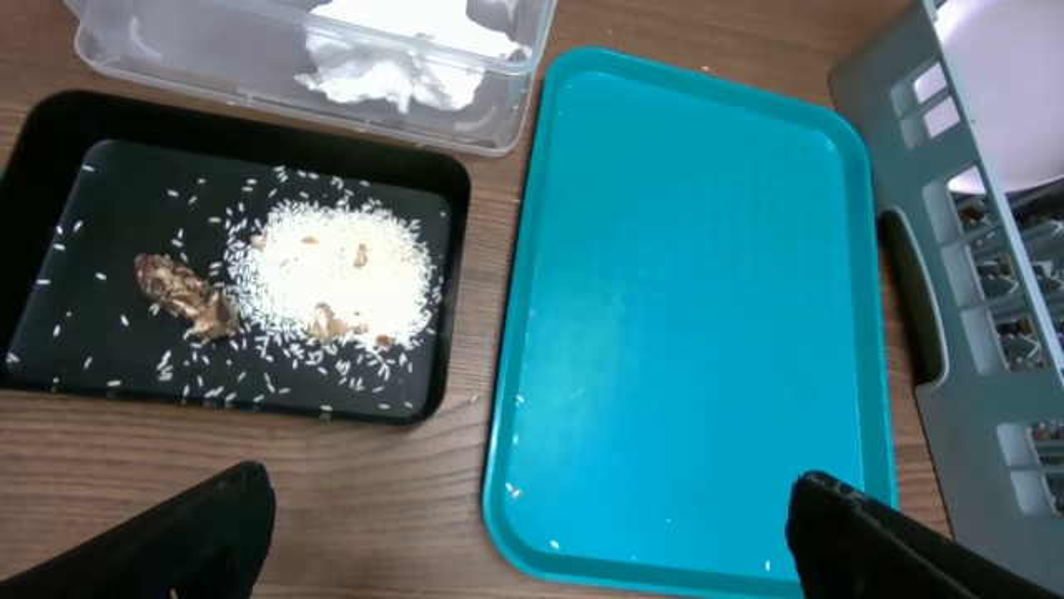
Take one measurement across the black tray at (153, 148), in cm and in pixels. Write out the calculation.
Physical size ≈ 18.3 cm
Edge pixels: (214, 404), (241, 121)
Apparent size = √((241 − 214)² + (404 − 121)²) = 284 px
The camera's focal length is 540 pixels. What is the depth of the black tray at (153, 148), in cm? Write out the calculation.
Distance from the camera = focal length × physical size ÷ apparent size = 540 × 18.3 ÷ 284 = 34.8 cm
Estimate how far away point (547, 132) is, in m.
0.436
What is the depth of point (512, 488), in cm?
35.2
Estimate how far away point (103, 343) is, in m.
0.326
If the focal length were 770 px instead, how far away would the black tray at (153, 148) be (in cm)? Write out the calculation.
Distance from the camera = focal length × physical size ÷ apparent size = 770 × 18.3 ÷ 284 = 49.6 cm
